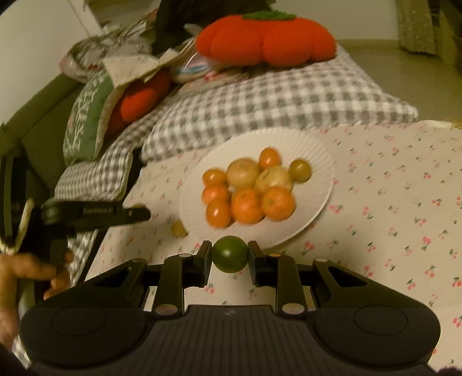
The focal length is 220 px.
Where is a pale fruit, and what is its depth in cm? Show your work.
Pixel: (242, 171)
Edges: (235, 187), (250, 158)
Apparent size = sqrt((250 - 235)**2 + (187 - 158)**2) = 33 px
Physical size ~ 4.4 cm
Distance from the camera = focal length * physical size / apparent size = 220 * 4.4 / 33 = 29.3 cm
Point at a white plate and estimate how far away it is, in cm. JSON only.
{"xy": [292, 144], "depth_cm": 29.4}
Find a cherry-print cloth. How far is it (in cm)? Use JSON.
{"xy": [390, 221], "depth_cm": 20.0}
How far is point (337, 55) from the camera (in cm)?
41.3
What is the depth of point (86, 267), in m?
0.354
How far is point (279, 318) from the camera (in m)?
0.052
